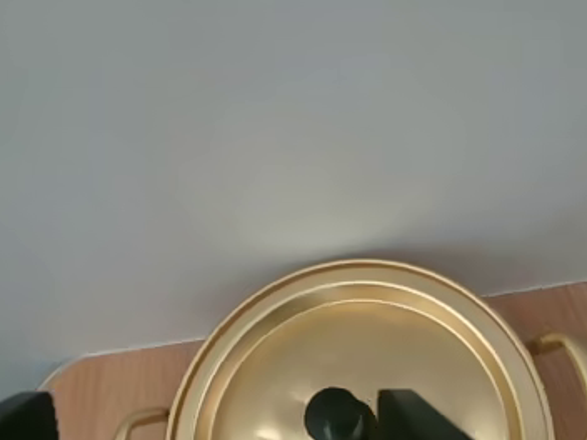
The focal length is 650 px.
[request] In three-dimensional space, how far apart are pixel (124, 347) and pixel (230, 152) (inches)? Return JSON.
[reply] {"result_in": 8.9}
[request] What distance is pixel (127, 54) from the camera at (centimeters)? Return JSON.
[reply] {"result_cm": 20.6}
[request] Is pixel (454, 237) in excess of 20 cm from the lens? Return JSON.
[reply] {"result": true}
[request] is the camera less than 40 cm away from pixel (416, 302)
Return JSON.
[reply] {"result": true}
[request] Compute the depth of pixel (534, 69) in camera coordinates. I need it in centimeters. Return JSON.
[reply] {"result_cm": 21.6}
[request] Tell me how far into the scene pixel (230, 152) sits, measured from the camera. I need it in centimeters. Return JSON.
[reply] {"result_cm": 25.2}
